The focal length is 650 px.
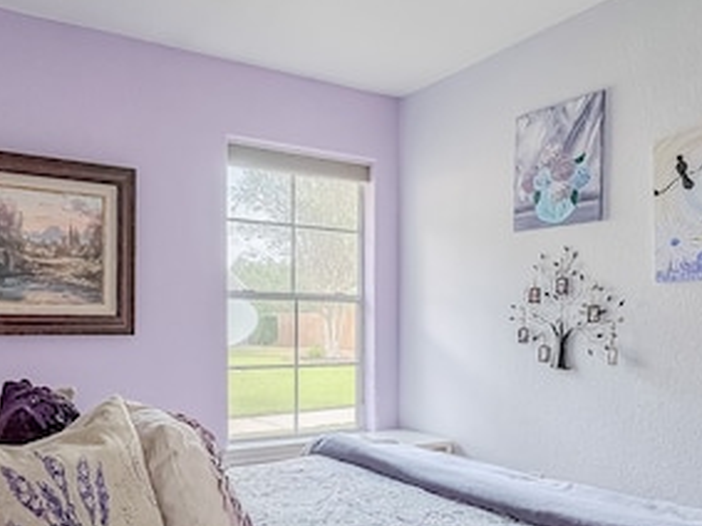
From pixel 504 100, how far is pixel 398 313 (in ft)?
4.10

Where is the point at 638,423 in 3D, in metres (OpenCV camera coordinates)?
(1.10, 0.64, 2.66)

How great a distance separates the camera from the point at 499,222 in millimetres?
3301

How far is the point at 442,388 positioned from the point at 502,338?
0.46m

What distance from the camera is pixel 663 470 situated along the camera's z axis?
2565 millimetres

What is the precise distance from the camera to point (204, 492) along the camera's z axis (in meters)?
1.07

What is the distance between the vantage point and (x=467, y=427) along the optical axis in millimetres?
3342

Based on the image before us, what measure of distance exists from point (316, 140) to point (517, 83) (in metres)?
1.00

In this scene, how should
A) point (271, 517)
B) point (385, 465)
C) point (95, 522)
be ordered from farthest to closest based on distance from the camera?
point (385, 465) → point (271, 517) → point (95, 522)

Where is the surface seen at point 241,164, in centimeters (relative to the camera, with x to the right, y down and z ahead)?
(-58, -49, 335)

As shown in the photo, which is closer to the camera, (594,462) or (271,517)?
(271,517)

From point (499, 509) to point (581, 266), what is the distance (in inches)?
57.2

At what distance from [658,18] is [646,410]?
1.49 meters

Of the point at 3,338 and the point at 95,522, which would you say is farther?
the point at 3,338

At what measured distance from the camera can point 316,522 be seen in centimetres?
162

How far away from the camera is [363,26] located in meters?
3.05

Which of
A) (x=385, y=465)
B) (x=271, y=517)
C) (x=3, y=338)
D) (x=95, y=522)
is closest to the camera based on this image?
(x=95, y=522)

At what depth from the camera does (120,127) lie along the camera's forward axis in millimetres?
2899

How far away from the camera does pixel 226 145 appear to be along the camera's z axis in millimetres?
3249

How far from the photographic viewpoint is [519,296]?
316 centimetres

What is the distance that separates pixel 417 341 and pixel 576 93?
4.72 feet

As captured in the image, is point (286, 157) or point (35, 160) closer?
point (35, 160)

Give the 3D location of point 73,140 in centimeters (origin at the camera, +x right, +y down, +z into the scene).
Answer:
(-123, -53, 277)
